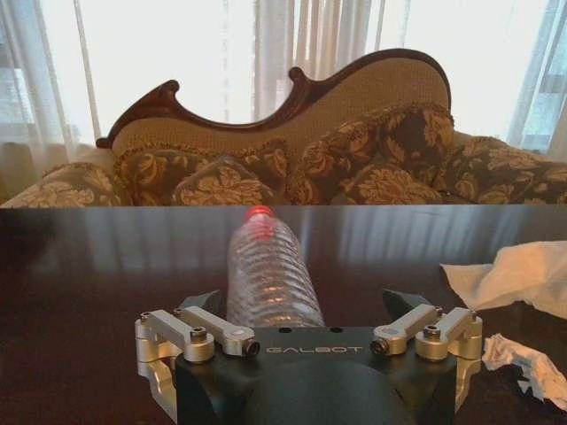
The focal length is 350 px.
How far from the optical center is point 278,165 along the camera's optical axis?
1485 mm

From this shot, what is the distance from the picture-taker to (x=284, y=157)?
4.926 feet

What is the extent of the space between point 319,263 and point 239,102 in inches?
77.27

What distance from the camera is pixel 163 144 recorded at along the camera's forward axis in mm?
1429

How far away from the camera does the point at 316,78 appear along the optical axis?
217.2 cm

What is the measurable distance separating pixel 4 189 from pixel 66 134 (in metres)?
0.538

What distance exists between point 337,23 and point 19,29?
1741 mm

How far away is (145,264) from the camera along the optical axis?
0.354 meters

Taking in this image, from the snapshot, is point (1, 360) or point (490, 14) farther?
point (490, 14)

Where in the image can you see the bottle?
(267, 275)

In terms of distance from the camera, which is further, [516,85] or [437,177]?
[516,85]

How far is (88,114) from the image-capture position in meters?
2.035

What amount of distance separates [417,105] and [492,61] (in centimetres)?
129.1

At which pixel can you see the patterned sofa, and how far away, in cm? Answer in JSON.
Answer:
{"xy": [372, 159], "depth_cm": 147.0}

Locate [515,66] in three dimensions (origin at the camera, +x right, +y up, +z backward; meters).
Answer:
(1.545, 1.001, -2.328)

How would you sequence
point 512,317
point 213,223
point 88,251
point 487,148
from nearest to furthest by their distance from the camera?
point 512,317, point 88,251, point 213,223, point 487,148

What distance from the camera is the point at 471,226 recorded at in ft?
1.501

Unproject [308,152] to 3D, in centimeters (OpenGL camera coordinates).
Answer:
(9.9, 26.5, -146.8)

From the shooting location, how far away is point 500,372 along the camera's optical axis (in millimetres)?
233
